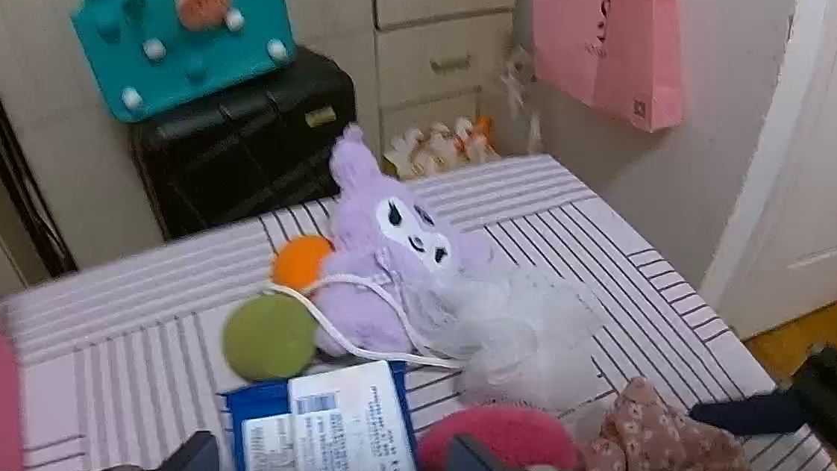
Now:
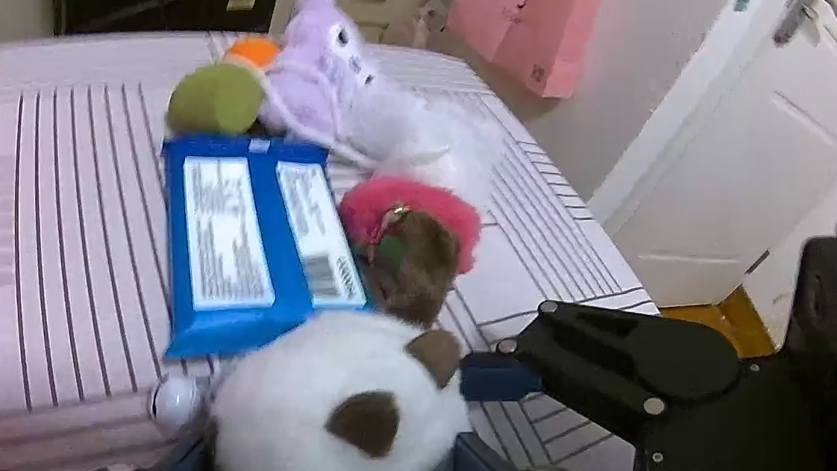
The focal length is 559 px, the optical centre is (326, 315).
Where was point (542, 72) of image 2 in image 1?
[644, 105]
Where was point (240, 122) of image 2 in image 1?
[294, 364]
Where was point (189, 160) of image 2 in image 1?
[248, 424]
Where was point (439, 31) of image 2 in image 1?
[531, 83]
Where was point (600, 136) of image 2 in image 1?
[720, 159]
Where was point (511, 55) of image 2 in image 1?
[608, 94]
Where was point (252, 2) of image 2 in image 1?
[332, 113]
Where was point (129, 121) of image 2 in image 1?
[187, 362]
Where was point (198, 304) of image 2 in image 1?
out of view
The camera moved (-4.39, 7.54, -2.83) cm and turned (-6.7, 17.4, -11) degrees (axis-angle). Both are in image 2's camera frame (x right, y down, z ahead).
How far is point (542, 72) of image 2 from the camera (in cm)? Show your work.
In image 1: (644, 105)
Lens distortion: too large to triangulate
Estimated depth ~ 80.6 cm
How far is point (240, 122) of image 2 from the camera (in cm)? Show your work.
In image 1: (294, 364)
Lens distortion: too large to triangulate
Estimated depth ~ 25.5 cm
